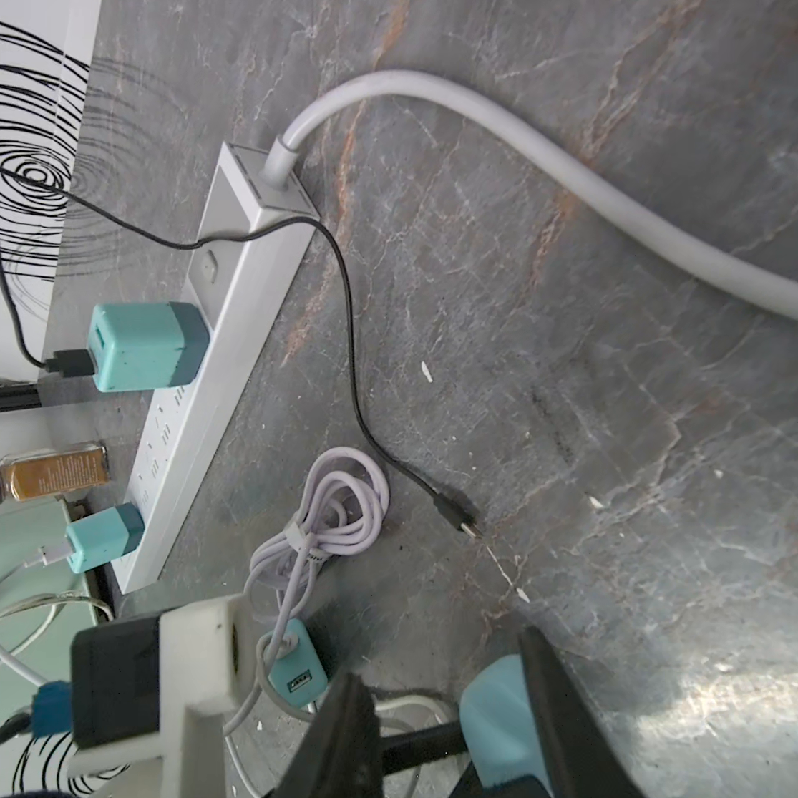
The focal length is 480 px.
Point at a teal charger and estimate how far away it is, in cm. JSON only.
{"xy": [146, 341], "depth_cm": 25.3}
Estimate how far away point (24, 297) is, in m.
0.629
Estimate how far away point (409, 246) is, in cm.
21.2
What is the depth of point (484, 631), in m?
0.204
